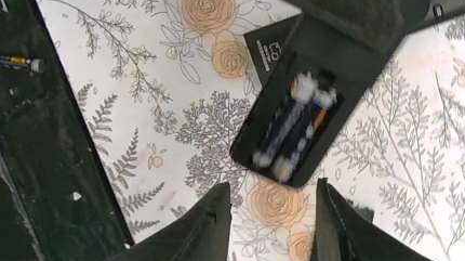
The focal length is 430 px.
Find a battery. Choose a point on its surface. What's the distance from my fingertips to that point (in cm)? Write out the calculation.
Where the fingertips would meet: pixel (273, 192), depth: about 14.9 cm
Battery: pixel (304, 87), depth: about 16.5 cm
Ahead = object depth - fingertip depth = 16.5 - 14.9 = 1.6 cm
Right of the fingertips: about 1.2 cm
Down from the fingertips: about -3.9 cm
Straight-line distance = sqrt(ahead^2 + right^2 + down^2) = sqrt(1.6^2 + 1.2^2 + (-3.9)^2) = 4.4 cm
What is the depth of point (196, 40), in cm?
30.2
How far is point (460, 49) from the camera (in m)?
0.299
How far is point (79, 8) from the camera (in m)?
0.303
